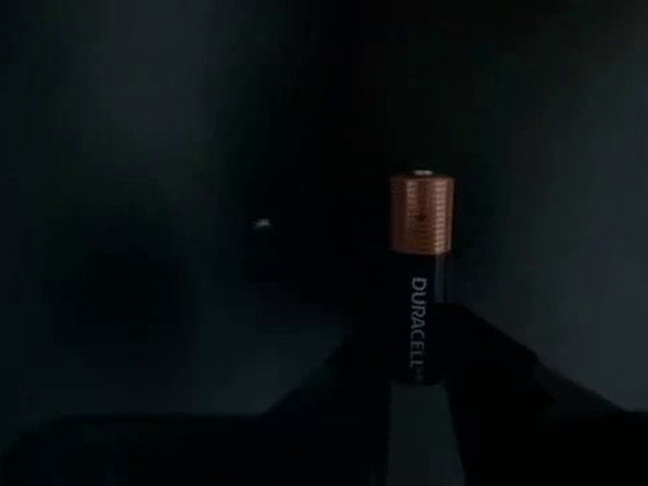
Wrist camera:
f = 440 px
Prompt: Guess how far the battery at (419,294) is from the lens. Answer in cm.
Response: 9.7 cm

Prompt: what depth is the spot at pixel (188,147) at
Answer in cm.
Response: 10.3 cm

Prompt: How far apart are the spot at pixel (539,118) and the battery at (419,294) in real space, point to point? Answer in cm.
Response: 5.6 cm

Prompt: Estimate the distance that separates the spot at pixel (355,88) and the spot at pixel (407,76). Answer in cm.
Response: 1.3 cm

